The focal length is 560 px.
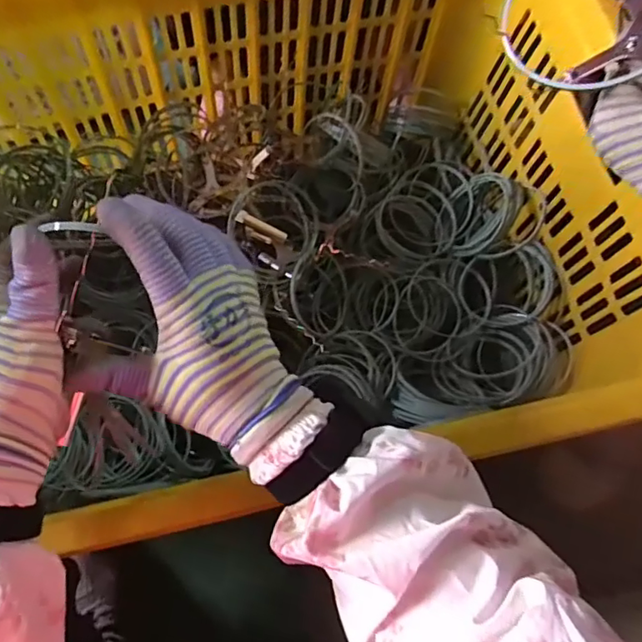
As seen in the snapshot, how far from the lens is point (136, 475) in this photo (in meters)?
0.626

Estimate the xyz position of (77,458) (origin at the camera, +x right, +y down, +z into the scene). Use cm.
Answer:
(-28.7, 16.2, 61.5)

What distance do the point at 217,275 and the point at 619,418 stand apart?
0.319 metres

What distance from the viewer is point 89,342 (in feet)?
1.209

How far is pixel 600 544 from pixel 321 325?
0.457 metres

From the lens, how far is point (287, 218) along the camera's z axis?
2.589ft

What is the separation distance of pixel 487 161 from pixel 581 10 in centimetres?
20.6

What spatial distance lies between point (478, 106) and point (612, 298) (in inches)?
13.22

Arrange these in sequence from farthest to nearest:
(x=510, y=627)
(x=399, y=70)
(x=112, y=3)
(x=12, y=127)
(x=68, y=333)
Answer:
(x=399, y=70)
(x=12, y=127)
(x=112, y=3)
(x=68, y=333)
(x=510, y=627)

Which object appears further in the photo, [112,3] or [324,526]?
[112,3]

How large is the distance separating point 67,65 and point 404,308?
1.663 ft

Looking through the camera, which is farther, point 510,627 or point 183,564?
point 183,564

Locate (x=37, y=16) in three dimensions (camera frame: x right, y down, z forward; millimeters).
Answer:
(-309, -326, 601)

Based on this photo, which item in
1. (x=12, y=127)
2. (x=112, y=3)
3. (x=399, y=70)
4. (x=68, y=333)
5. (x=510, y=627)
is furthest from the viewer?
(x=399, y=70)

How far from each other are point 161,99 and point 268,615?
681 mm

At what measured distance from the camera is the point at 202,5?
0.644 m

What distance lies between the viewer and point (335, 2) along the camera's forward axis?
68.8 centimetres

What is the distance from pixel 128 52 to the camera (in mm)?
670

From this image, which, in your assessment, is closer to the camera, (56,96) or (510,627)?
(510,627)

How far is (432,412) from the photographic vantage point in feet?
2.131

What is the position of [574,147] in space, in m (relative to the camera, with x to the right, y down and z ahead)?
(0.271, -0.185, 0.649)

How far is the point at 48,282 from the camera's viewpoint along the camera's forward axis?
0.304 meters

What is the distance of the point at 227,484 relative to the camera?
1.382 ft
